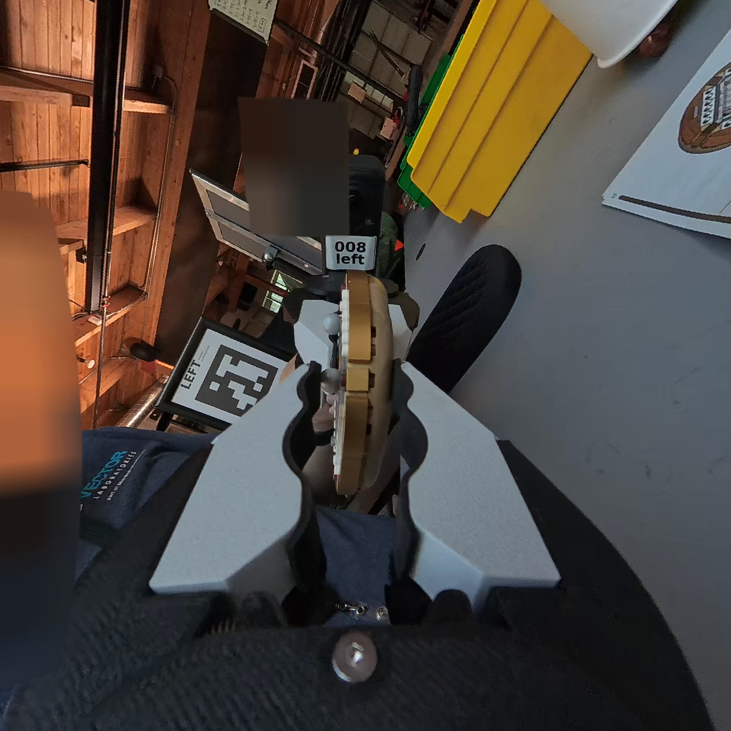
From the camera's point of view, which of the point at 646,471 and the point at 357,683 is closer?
the point at 357,683

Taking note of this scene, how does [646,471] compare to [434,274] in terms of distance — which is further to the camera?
[434,274]

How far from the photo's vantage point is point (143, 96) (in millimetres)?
4171

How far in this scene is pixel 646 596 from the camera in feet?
0.19

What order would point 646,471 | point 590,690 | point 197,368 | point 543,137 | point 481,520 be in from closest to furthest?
1. point 590,690
2. point 481,520
3. point 646,471
4. point 543,137
5. point 197,368

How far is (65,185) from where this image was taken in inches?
148.76

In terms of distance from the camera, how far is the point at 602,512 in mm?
147

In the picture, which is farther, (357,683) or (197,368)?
(197,368)

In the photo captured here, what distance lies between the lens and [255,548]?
6.5 cm

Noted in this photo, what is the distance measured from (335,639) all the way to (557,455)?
16.8 cm

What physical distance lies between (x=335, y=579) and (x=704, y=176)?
323 mm

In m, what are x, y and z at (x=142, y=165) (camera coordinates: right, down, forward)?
(-2.792, -2.473, 4.896)

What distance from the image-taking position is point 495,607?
0.190ft

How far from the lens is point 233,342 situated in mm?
940

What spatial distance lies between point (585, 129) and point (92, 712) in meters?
0.41

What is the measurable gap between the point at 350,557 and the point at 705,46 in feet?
1.30

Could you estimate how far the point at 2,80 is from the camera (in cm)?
258.9

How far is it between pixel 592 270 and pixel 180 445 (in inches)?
16.54

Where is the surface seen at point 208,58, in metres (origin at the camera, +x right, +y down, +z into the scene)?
(-1.705, -3.293, 4.342)

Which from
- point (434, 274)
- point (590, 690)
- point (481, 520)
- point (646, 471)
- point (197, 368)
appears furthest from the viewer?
point (197, 368)

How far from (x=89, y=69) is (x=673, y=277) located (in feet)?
16.37

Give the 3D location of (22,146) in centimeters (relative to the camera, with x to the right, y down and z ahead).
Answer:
(-277.1, -174.6, 316.4)

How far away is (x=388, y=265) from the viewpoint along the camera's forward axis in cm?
111.8
